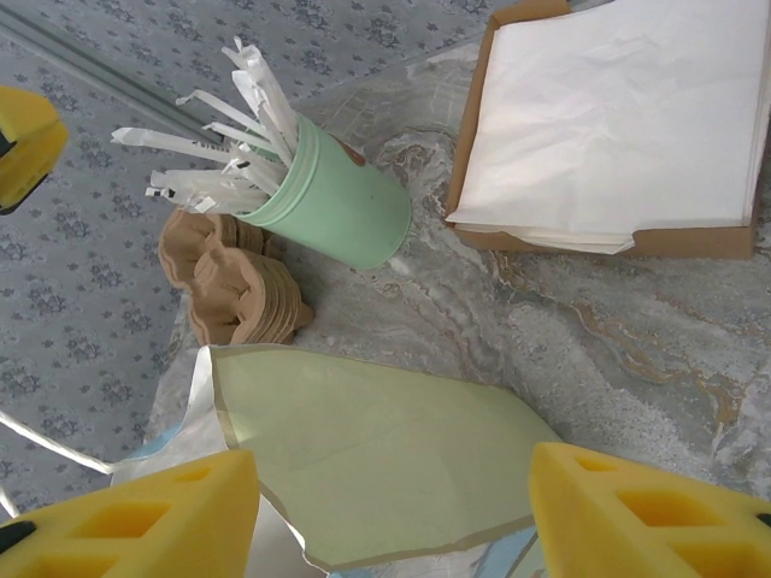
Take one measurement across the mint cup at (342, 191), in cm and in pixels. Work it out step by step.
True size ≈ 9.8 cm
Opposite edges: (309, 247), (362, 158)
Apparent size = √((362 − 309)² + (247 − 158)²) = 104 px
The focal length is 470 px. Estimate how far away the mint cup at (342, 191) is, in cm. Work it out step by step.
Distance from the camera = focal length × true size / apparent size = 470 × 9.8 / 104 = 44.3 cm
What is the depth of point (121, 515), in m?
0.071
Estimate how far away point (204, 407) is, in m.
0.177
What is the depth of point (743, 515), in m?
0.062
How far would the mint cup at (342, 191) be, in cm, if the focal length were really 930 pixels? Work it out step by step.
Distance from the camera = focal length × true size / apparent size = 930 × 9.8 / 104 = 87.6 cm
